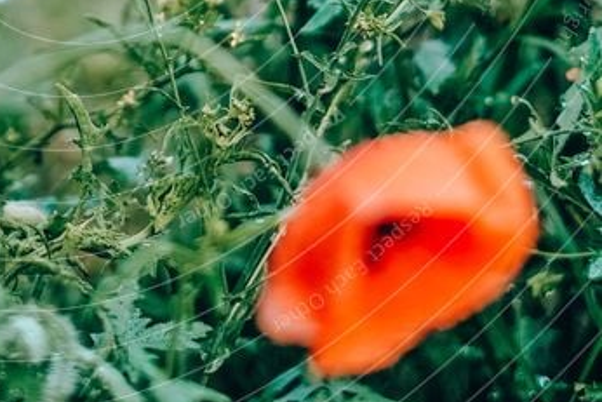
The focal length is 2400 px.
Work out how long the partially open poppy bloom at pixel 399,247 is. 74 mm.
How far is the partially open poppy bloom at pixel 399,247 from where the picture was taken? 585 mm.
